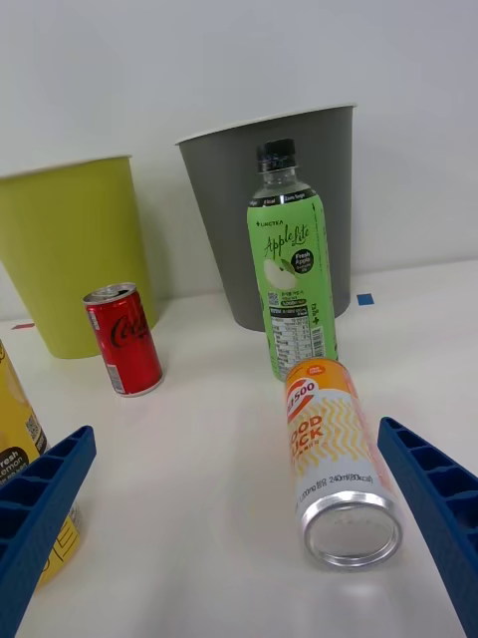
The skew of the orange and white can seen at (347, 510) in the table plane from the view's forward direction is 7°.
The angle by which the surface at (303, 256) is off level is 89°.
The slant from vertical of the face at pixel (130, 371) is 1°.
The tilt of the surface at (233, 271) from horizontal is 84°.
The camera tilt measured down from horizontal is 23°.
